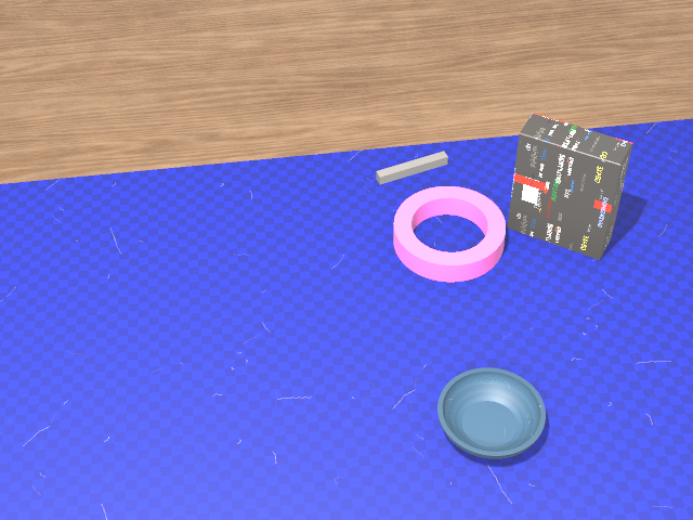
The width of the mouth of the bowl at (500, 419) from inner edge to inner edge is 8.4 cm.
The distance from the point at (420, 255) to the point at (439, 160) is 15.5 cm.
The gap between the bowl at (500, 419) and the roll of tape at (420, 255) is 12.4 cm.
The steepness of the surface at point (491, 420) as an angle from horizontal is 0°.
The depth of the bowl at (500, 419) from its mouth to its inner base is 2.0 cm.
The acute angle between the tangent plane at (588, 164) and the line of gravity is 0°.
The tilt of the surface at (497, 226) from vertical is 90°.
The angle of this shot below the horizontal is 47°.
